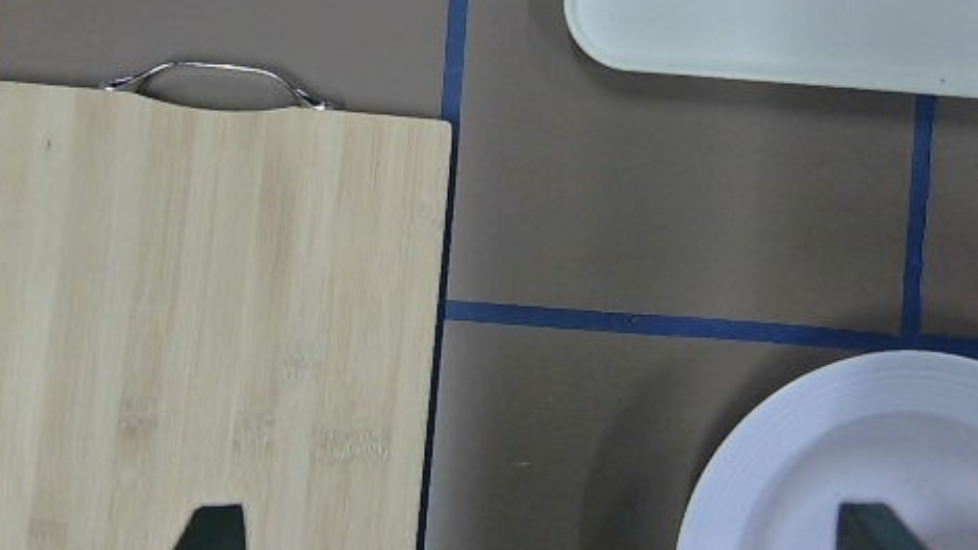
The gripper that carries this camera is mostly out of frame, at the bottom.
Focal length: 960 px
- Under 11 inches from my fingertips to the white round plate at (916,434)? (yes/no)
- No.
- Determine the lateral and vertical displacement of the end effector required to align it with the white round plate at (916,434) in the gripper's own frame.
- Right 8.3 inches and down 3.8 inches.
